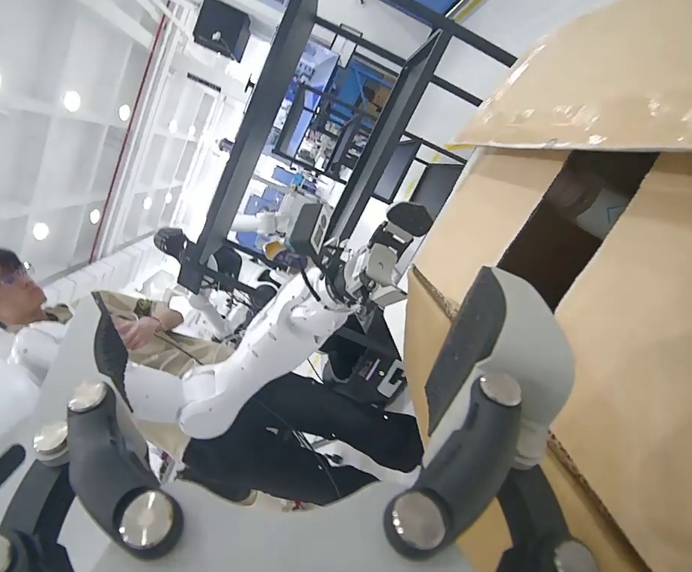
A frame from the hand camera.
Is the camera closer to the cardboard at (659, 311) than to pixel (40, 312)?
yes

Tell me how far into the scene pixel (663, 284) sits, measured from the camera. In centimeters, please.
15.0 centimeters

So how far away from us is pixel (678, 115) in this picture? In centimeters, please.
13.8 centimeters

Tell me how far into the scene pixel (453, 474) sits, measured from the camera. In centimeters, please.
6.7 centimeters

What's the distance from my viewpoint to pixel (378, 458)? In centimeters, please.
109.1 centimeters

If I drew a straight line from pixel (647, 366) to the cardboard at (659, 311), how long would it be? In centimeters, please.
2.1 centimeters

